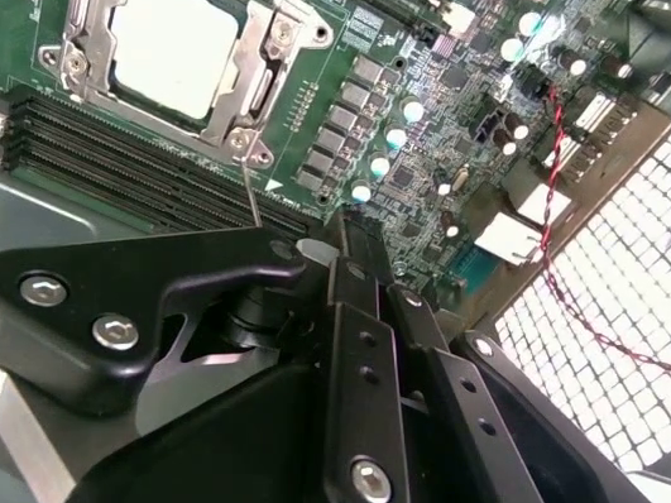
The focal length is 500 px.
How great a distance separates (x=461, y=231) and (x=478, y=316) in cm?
3.9

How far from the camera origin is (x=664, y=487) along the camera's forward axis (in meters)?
0.112

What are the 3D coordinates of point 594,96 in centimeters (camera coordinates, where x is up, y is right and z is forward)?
(5.7, 9.5, 18.8)

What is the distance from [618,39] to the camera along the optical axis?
0.190m

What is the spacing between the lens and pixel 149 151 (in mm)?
215

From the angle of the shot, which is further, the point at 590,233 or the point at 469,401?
the point at 590,233

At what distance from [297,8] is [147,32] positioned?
0.186 ft

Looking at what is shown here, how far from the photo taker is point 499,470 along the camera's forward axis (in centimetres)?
7.6

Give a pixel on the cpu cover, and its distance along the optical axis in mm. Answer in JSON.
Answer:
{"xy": [267, 87], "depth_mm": 197}

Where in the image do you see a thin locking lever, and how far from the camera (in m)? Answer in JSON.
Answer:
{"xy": [254, 205], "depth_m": 0.226}

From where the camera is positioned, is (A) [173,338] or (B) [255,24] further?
(B) [255,24]

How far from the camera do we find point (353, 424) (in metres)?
0.072

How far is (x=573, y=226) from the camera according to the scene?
7.67 inches

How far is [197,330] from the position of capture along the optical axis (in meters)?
0.108

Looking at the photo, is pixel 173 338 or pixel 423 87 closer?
pixel 173 338

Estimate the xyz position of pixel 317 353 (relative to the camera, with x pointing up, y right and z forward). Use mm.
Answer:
(-19, -3, 94)

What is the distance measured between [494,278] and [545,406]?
0.126 m

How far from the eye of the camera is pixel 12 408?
69 millimetres

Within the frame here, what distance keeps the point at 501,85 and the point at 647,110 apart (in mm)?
52
